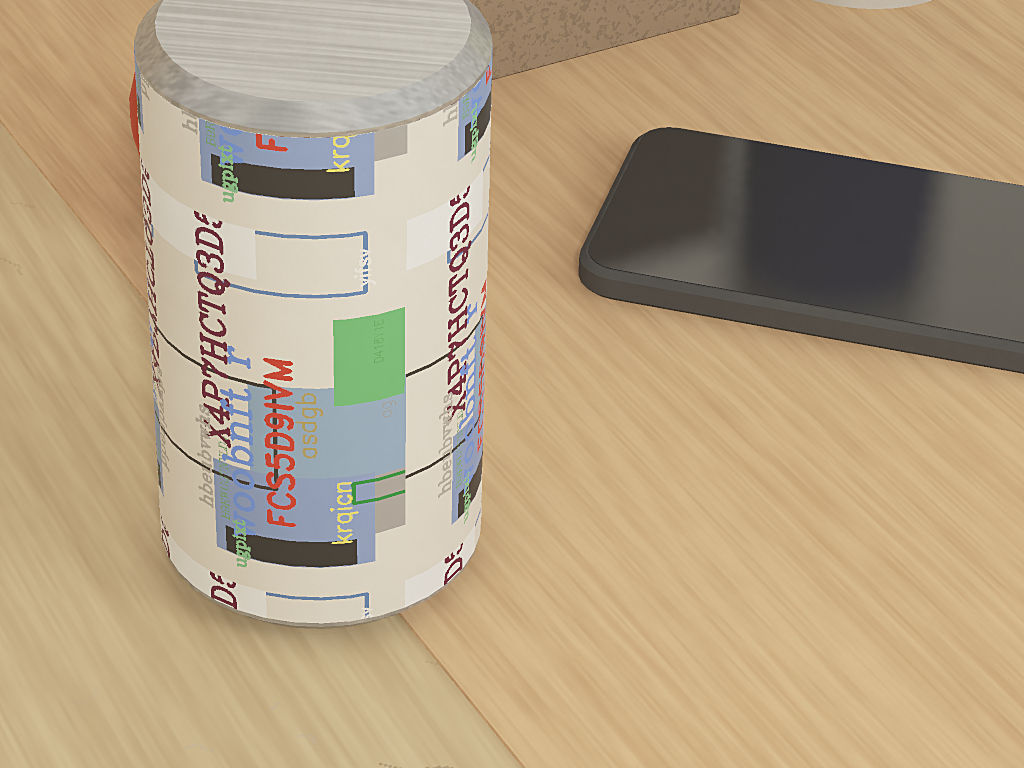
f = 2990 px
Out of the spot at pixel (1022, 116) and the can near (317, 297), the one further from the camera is the spot at pixel (1022, 116).
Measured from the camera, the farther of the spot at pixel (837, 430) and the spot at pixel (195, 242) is the spot at pixel (837, 430).
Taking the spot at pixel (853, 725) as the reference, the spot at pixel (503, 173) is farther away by 16 cm.
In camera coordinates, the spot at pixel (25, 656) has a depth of 59 cm.
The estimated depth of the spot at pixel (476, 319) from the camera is 58 cm.
